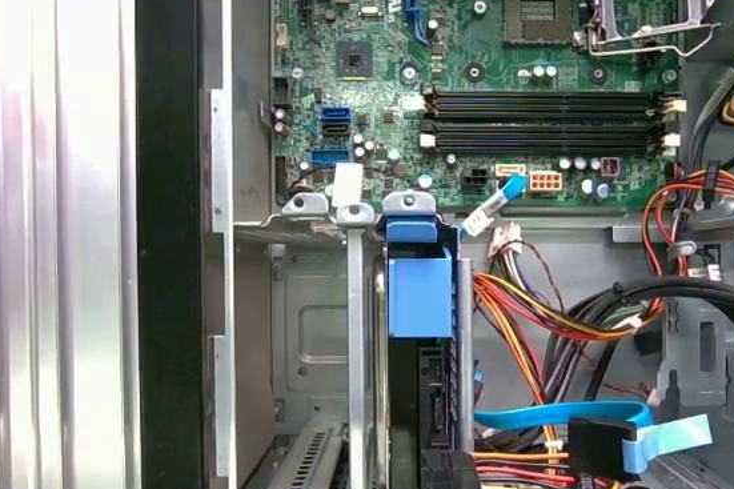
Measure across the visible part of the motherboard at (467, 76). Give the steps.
Physical size ≈ 24.0 cm
Edge pixels: (272, 76), (677, 76)
Size in the image = 677 − 272 = 405 px
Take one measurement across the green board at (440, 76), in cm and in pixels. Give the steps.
Physical size ≈ 23.8 cm
Edge pixels: (273, 76), (676, 76)
Size in the image = 676 − 273 = 403 px
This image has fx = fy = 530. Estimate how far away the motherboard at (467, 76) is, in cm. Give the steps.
Depth = focal length × physical size / size in the image = 530 × 24.0 / 405 = 31.4 cm
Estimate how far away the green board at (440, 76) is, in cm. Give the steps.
Depth = focal length × physical size / size in the image = 530 × 23.8 / 403 = 31.3 cm
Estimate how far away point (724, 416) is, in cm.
27.7
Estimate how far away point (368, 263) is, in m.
0.18
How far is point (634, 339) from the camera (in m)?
0.33
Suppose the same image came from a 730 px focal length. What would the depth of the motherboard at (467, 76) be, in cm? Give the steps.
Depth = focal length × physical size / size in the image = 730 × 24.0 / 405 = 43.3 cm
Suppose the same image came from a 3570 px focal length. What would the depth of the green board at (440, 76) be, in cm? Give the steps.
Depth = focal length × physical size / size in the image = 3570 × 23.8 / 403 = 210.8 cm
